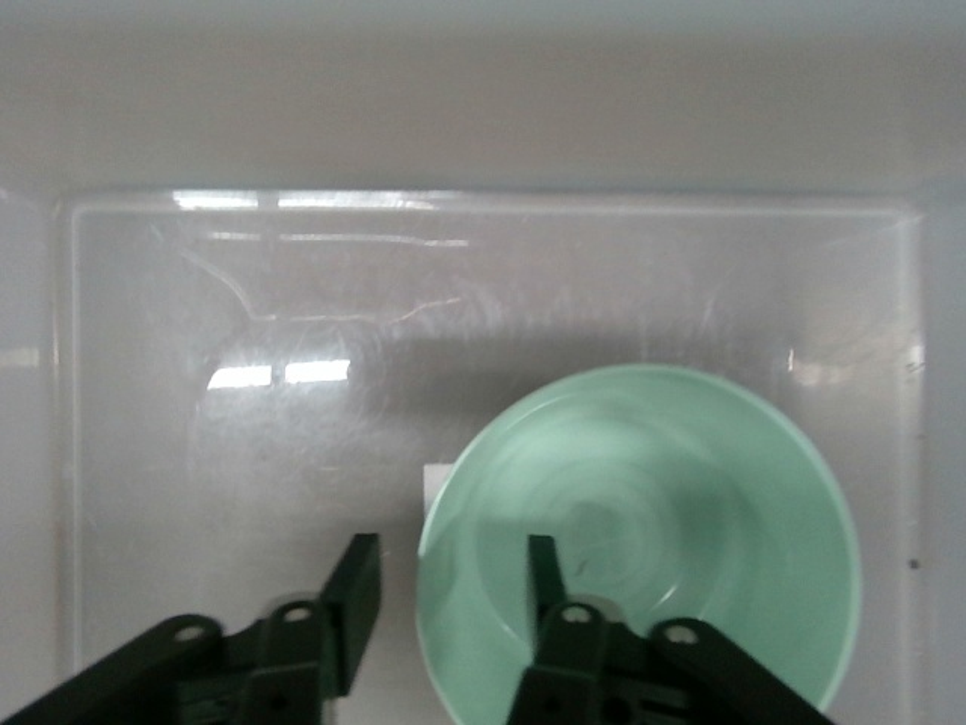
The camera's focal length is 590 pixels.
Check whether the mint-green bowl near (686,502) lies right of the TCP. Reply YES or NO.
YES.

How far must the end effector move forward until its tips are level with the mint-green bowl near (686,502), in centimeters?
4.1

